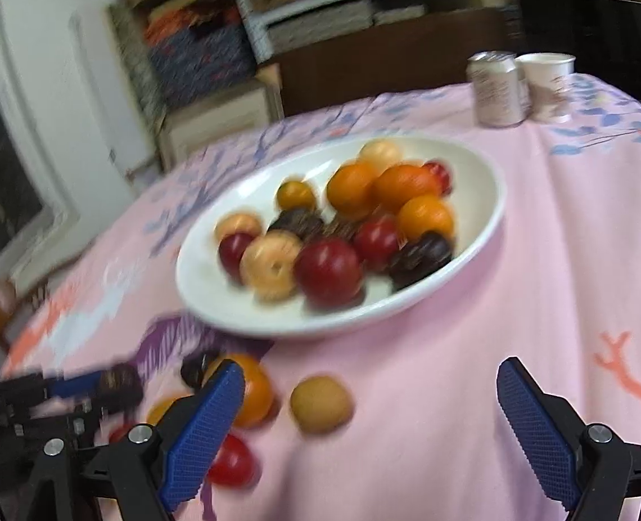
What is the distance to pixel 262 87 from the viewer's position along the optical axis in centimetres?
115.6

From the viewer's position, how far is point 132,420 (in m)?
0.197

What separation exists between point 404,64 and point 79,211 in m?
1.332

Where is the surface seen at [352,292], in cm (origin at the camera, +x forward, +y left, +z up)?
(18.9, -1.8, -1.7)

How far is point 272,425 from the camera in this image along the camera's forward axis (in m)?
0.166

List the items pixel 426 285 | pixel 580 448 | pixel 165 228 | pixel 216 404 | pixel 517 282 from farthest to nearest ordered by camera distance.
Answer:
pixel 165 228 → pixel 517 282 → pixel 426 285 → pixel 216 404 → pixel 580 448

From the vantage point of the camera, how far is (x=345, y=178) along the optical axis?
251 mm

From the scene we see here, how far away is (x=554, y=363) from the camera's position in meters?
0.129

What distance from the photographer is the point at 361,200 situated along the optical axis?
0.246 metres

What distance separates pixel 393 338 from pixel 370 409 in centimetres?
4.4

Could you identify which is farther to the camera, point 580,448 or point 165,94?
point 165,94

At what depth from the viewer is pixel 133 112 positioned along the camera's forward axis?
132.2 centimetres

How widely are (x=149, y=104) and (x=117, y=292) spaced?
1.436m

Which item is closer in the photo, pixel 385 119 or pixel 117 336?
pixel 117 336

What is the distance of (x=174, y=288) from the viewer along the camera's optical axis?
30.8 cm

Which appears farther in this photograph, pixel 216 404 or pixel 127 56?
pixel 127 56

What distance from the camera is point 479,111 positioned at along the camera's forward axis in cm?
36.6

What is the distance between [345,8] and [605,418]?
1.304 metres

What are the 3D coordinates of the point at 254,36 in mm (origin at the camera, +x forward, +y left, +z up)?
(1107, 282, 843)

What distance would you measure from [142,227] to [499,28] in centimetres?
111.6

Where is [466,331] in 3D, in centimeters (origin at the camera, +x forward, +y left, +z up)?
(16.8, -7.6, -3.7)

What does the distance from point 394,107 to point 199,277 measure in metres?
0.418

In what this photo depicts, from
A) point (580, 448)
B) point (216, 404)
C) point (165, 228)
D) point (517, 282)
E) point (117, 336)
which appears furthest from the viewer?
point (165, 228)
